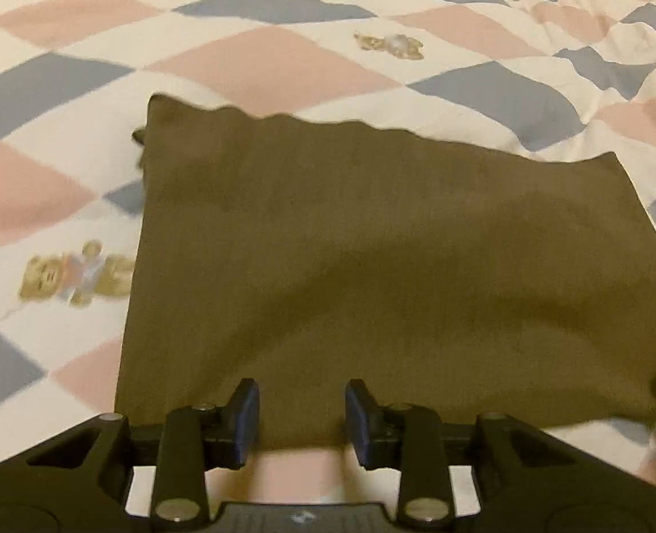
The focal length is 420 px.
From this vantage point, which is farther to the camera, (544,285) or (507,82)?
(507,82)

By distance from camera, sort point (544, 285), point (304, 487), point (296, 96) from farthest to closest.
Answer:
point (296, 96)
point (544, 285)
point (304, 487)

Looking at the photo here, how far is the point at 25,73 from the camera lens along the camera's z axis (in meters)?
0.307

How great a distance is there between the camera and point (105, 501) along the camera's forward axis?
0.056 m

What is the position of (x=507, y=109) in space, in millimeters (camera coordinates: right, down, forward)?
(171, -151, 356)

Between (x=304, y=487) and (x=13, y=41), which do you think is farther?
(x=13, y=41)

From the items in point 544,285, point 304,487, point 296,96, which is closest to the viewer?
point 304,487

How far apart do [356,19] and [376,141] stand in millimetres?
225

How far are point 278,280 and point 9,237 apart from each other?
19.1cm

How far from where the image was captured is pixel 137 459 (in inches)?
3.34

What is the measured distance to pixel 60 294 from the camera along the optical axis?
0.689 feet

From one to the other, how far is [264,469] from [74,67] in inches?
15.06

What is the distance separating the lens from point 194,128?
0.258 meters

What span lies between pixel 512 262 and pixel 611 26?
24.07 inches

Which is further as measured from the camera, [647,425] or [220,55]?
[220,55]

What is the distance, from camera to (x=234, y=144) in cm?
25.6

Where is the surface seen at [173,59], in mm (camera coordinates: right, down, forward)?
(-138, -190, 331)

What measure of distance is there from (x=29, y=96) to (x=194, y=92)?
0.539 feet

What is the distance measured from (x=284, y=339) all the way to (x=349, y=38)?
1.065 feet

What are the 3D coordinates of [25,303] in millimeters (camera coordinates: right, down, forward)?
(-180, 20, 203)

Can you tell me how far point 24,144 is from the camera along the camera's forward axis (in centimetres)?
26.2

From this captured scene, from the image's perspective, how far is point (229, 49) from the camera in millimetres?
347

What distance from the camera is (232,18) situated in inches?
14.96
